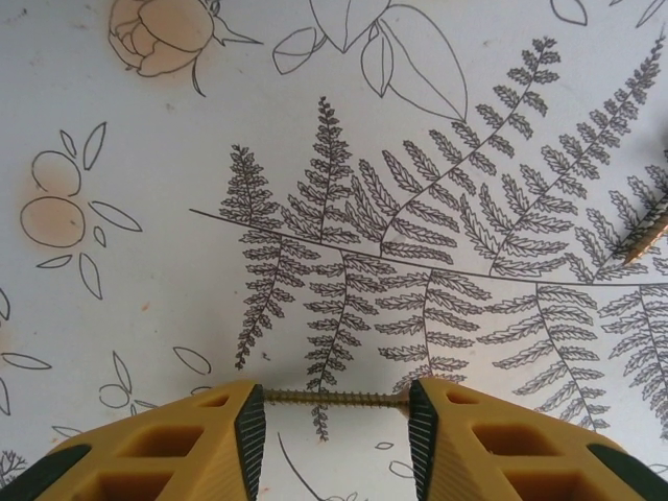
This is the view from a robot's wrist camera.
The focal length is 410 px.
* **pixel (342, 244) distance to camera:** 0.088 m.
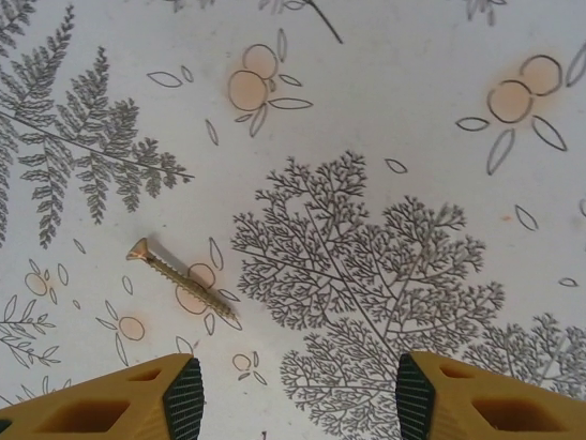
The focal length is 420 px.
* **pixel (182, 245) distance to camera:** 0.119 m.
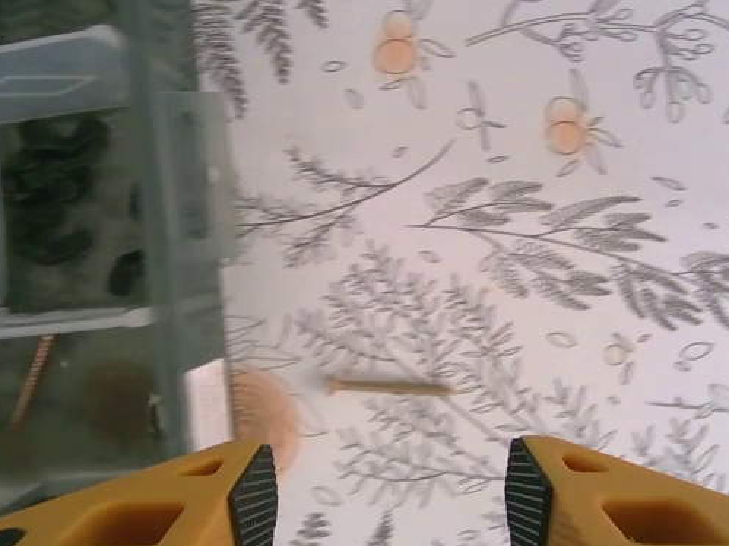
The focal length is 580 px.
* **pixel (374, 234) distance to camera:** 0.181 m.
